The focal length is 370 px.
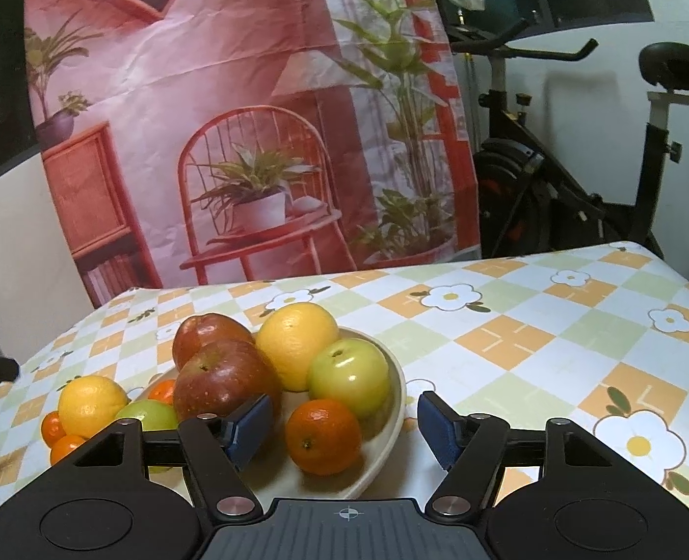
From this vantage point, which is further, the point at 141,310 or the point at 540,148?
the point at 540,148

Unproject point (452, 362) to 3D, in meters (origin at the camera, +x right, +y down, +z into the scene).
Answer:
(0.072, 0.054, 0.233)

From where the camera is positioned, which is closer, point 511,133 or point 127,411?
point 127,411

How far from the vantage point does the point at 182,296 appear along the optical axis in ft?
1.716

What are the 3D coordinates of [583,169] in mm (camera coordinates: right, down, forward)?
(853, -420, 1073)

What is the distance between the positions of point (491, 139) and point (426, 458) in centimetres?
121.3

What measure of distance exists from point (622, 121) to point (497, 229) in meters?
0.621

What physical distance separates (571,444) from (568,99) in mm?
1398

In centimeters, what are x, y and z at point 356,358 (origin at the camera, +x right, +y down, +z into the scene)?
(0.6, 4.0, 18.7)

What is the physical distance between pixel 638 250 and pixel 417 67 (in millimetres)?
909

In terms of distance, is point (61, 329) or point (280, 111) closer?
point (280, 111)

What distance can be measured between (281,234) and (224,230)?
156 millimetres

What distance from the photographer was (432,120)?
1048 mm

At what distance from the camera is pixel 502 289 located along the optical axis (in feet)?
1.029

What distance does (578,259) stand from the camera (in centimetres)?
33.7

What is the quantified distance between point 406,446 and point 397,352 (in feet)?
0.307

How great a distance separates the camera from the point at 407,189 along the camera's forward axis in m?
1.078

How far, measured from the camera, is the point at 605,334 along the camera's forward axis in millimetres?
209

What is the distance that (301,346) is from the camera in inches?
8.36

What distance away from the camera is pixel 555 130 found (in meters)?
1.133

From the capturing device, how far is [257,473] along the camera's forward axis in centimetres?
17.1

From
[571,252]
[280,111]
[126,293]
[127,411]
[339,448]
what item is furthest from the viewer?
[280,111]

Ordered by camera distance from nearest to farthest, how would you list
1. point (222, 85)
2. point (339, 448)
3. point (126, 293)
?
point (339, 448) < point (126, 293) < point (222, 85)
